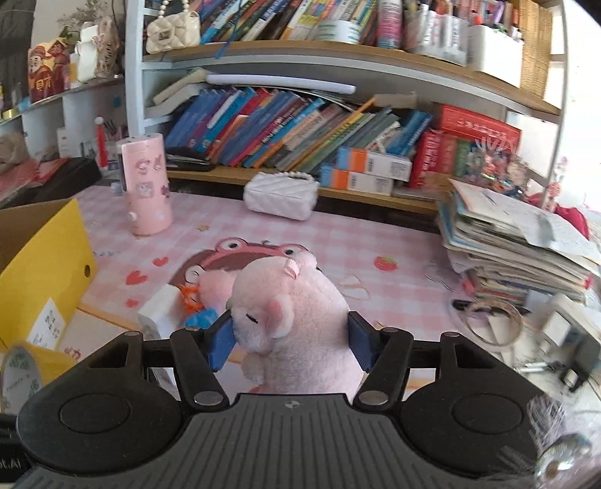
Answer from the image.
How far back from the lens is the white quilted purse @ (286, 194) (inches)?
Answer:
Looks like 18.9 in.
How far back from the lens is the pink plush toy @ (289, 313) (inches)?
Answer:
Looks like 4.6 in.
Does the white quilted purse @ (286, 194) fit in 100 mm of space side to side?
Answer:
no
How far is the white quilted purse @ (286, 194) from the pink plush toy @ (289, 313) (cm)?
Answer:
They're about 38.2 cm apart.
